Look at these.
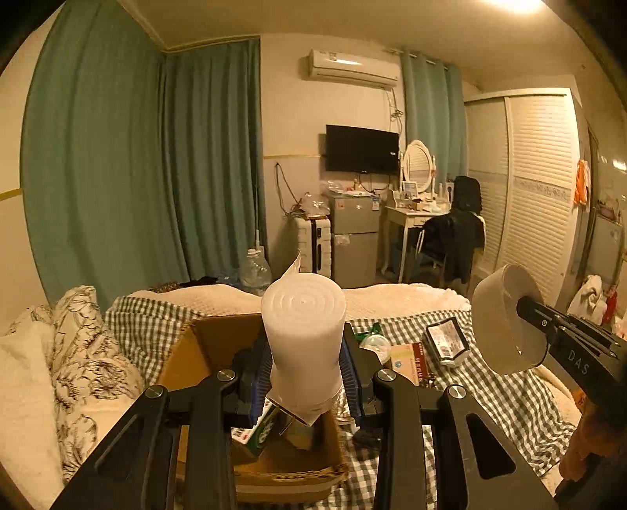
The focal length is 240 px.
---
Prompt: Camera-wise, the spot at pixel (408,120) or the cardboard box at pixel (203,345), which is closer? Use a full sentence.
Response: Of the spot at pixel (408,120) and the cardboard box at pixel (203,345), the camera is closer to the cardboard box at pixel (203,345).

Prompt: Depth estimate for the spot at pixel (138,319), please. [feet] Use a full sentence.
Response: The camera is separated from the spot at pixel (138,319) by 1.6 feet.

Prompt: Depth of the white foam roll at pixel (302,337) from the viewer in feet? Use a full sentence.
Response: Relative to the camera, the white foam roll at pixel (302,337) sits at a depth of 0.3 feet.

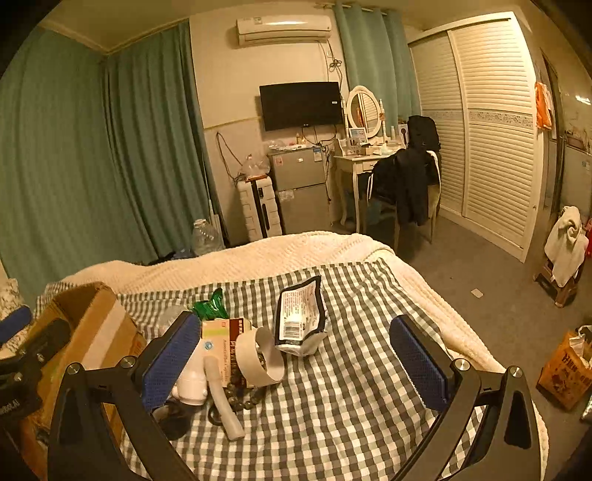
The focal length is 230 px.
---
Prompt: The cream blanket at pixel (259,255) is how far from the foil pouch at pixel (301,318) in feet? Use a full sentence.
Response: As the crow flies, the foil pouch at pixel (301,318) to the cream blanket at pixel (259,255) is 0.9 feet.

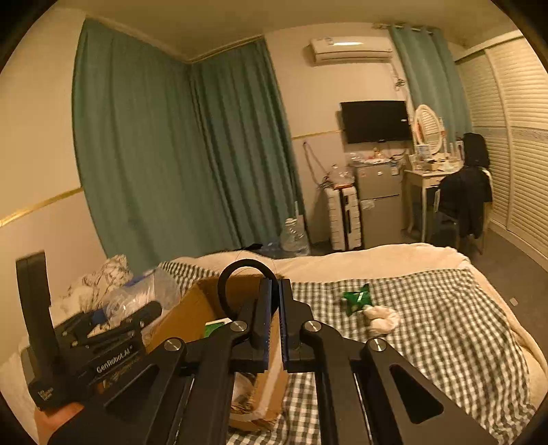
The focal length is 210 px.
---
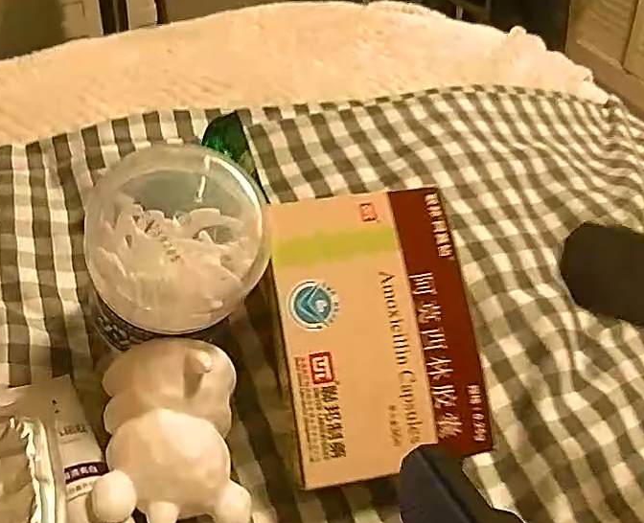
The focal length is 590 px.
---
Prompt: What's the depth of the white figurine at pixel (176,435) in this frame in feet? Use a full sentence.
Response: In camera coordinates, the white figurine at pixel (176,435) has a depth of 0.6 feet.

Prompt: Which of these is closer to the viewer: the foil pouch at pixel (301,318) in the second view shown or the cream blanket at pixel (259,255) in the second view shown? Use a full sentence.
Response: Measured from the camera, the closer of the foil pouch at pixel (301,318) in the second view shown and the cream blanket at pixel (259,255) in the second view shown is the foil pouch.

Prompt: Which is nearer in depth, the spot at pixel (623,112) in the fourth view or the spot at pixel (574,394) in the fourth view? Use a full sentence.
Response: Of the spot at pixel (623,112) in the fourth view and the spot at pixel (574,394) in the fourth view, nearest the camera position is the spot at pixel (574,394) in the fourth view.

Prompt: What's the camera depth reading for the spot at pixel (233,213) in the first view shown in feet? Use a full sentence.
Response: The spot at pixel (233,213) in the first view shown lies at roughly 6.9 feet from the camera.

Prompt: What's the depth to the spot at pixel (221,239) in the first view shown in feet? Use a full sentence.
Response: The spot at pixel (221,239) in the first view shown sits 7.1 feet from the camera.

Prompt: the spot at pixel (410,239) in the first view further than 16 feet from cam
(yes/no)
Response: no

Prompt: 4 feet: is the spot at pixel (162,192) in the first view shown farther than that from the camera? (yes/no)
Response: yes

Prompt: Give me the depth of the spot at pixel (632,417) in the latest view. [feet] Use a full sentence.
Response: Along the camera's viewing axis, the spot at pixel (632,417) in the latest view is 0.8 feet out.

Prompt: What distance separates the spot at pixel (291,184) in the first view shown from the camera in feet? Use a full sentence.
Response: The scene depth at the spot at pixel (291,184) in the first view shown is 6.8 feet.

